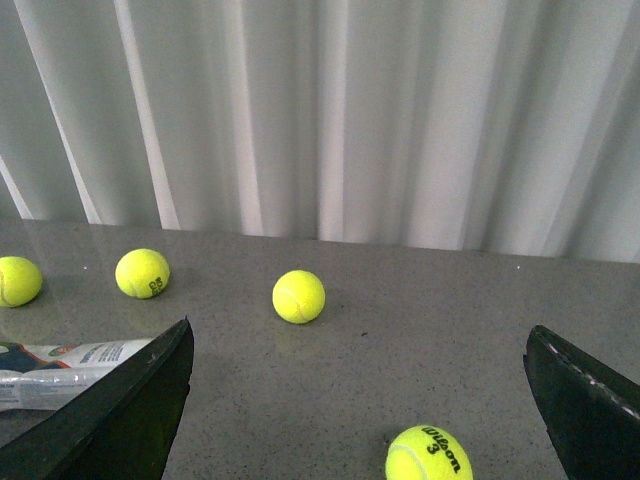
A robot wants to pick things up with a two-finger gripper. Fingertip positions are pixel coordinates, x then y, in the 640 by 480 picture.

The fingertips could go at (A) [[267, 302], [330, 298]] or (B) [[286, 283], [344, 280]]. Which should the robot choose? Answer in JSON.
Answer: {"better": "A", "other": "slips"}

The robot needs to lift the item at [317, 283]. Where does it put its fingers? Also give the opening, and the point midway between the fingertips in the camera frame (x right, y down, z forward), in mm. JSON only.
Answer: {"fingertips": [[266, 297], [331, 296]], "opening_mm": 84, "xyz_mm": [-28, 68, 517]}

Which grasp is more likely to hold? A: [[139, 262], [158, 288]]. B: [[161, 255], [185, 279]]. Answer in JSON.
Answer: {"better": "A", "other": "slips"}

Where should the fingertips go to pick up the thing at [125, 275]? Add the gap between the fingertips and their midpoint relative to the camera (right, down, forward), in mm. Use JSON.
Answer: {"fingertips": [[110, 285], [176, 265]], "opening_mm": 90, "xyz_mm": [-246, 42, 555]}

